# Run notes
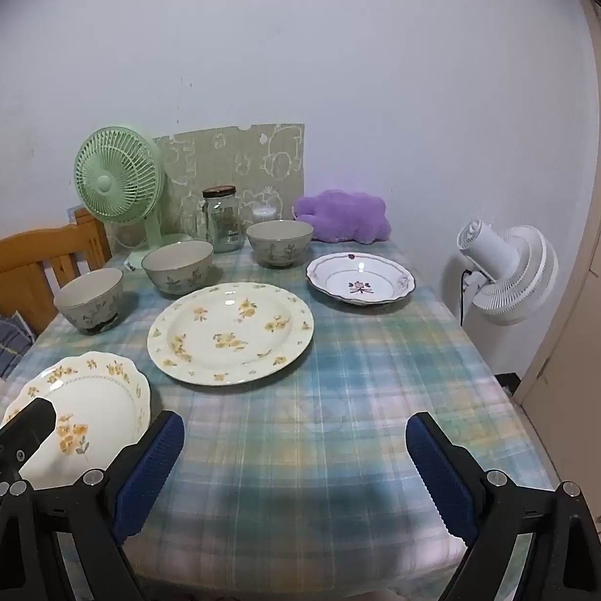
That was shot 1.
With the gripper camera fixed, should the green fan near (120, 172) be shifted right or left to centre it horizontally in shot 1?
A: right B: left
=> A
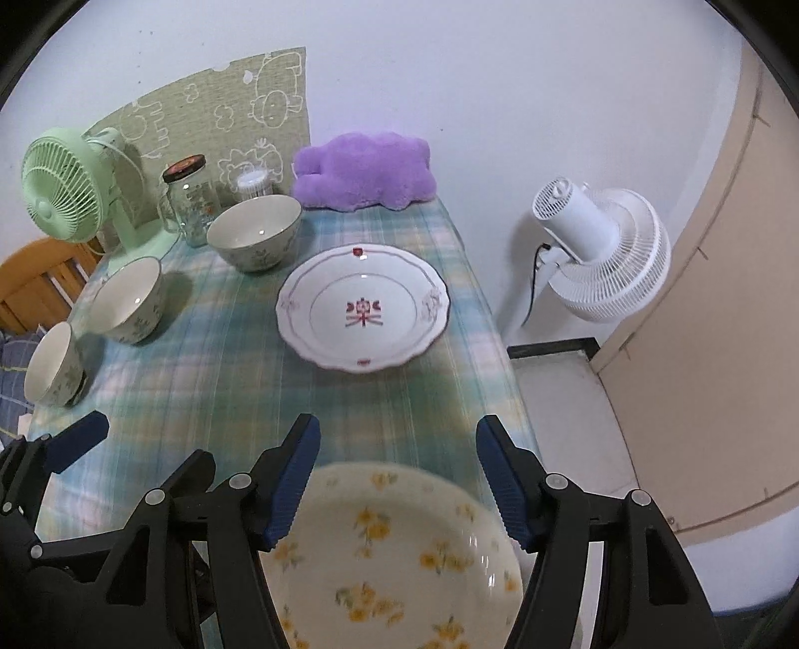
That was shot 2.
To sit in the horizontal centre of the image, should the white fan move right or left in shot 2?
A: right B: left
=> B
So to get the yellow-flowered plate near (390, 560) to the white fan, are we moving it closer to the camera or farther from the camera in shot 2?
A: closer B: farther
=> B
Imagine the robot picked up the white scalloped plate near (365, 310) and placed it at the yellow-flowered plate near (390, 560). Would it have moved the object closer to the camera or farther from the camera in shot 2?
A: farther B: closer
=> B
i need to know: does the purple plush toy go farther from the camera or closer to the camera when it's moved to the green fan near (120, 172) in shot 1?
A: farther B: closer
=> B
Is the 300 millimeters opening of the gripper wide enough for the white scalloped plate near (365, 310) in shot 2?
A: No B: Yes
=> B
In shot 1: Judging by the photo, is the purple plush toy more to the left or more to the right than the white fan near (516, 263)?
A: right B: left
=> B
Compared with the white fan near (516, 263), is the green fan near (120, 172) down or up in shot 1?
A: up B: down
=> A
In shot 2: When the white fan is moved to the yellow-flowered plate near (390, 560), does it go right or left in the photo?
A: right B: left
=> B
